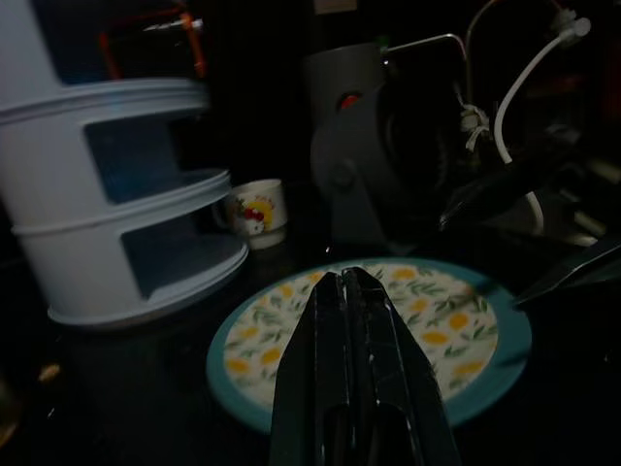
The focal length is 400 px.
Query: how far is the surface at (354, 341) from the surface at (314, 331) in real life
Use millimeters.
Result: 8 millimeters
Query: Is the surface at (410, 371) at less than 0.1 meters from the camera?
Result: yes
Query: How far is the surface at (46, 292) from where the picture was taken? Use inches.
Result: 15.4 inches
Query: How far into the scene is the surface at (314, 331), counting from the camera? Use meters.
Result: 0.079 meters
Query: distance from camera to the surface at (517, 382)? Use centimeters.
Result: 22.3 centimeters
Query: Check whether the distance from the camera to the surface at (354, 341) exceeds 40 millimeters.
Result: yes
